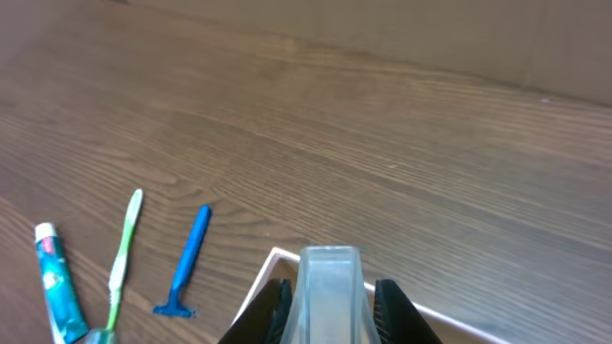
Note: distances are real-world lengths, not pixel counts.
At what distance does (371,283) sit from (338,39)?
1.029 ft

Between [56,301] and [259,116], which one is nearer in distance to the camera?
[56,301]

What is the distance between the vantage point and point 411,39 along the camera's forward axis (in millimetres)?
430

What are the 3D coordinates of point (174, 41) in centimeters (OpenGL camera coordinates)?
(-20.7, 20.6, -60.7)

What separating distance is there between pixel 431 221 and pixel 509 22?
0.20 m

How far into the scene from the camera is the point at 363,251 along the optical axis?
0.36 m

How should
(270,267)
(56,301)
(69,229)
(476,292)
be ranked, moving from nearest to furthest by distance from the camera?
(476,292) < (270,267) < (56,301) < (69,229)

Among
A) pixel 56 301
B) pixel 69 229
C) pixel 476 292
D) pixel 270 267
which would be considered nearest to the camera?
pixel 476 292

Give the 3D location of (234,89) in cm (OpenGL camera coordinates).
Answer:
(-9.5, 11.1, -51.7)

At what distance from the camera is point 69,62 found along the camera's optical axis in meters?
0.65

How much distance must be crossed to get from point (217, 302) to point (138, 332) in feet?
0.27

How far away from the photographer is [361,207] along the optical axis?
384 mm

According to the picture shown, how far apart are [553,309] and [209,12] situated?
585 millimetres

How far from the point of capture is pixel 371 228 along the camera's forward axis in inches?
14.53

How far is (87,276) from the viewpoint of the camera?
1.387 ft

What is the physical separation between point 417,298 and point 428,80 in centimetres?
25.3

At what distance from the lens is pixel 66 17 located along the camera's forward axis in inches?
28.83

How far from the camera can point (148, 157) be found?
0.49 m

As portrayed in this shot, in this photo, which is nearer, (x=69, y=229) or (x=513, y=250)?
(x=513, y=250)

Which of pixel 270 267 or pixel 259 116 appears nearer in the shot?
pixel 270 267

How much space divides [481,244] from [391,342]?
0.31 metres

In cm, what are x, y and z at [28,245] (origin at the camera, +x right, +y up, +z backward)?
(-32.5, -8.7, -46.6)

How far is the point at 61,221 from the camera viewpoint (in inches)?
18.62
